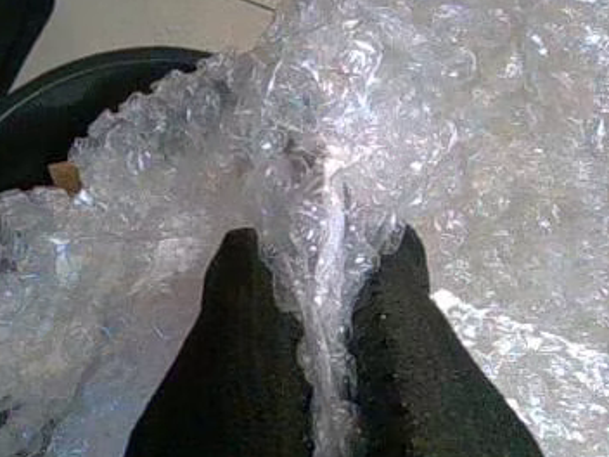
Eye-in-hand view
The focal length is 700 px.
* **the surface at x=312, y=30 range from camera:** 0.099 m
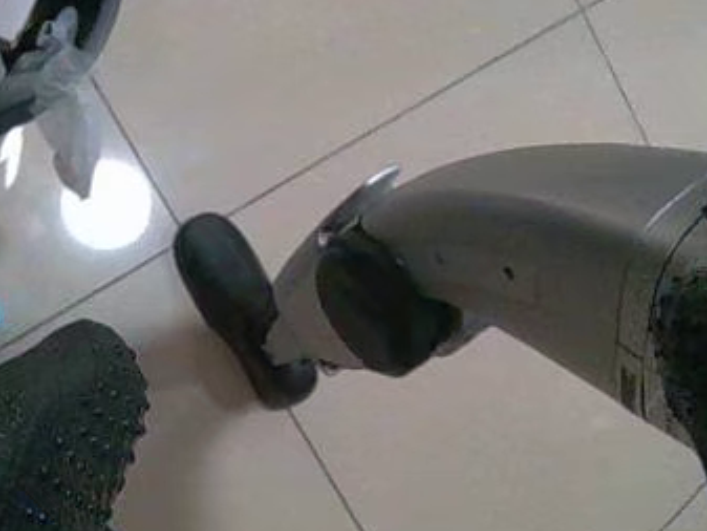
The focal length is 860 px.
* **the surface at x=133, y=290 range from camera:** 0.645 m
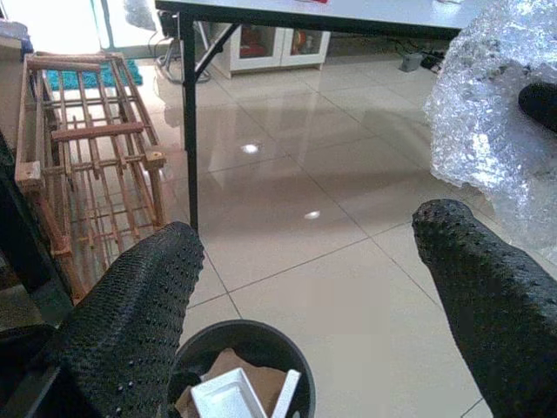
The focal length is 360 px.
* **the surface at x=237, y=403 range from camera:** 0.568 m
